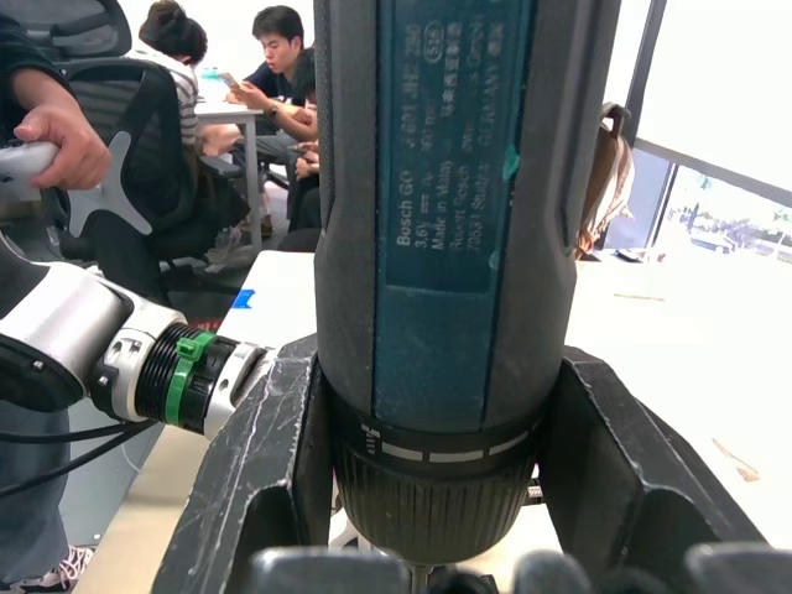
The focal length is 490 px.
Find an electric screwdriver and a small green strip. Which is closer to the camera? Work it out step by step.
Electric screwdriver: pixel (460, 104), depth ~ 5.4 cm
Small green strip: pixel (188, 347), depth ~ 25.7 cm
Comparison: 5.4 < 25.7
Closer to the camera: electric screwdriver
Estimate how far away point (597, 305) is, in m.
0.53
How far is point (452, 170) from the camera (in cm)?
5.6
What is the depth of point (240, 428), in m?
0.06
